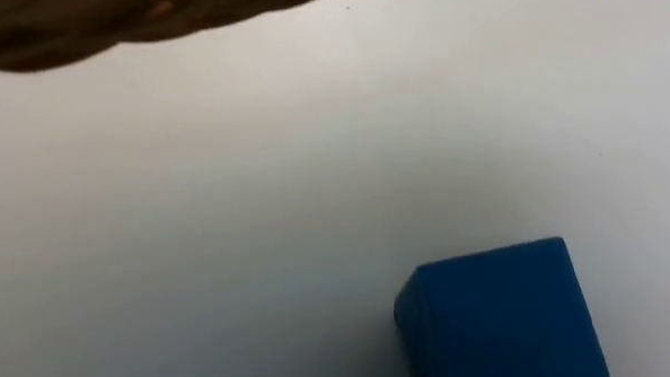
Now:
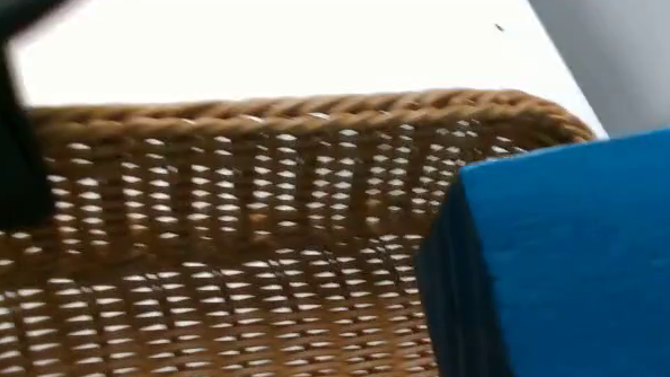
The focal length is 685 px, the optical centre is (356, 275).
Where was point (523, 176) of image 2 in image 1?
moved
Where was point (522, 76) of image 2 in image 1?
out of view
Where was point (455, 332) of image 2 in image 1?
on the gripper
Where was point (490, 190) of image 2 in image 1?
moved
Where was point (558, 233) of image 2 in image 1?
moved
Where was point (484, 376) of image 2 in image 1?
on the gripper
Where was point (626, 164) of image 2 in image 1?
moved
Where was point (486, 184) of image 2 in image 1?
moved
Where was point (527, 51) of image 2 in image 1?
out of view
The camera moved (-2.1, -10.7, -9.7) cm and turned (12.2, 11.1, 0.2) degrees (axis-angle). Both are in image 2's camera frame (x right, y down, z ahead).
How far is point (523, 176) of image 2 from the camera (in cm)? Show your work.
Match in image 1: it moved, so can't triangulate
Depth by eye ≈ 9.4 cm
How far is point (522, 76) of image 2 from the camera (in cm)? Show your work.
Match in image 1: out of view, so can't triangulate
Depth by eye ≈ 61.9 cm
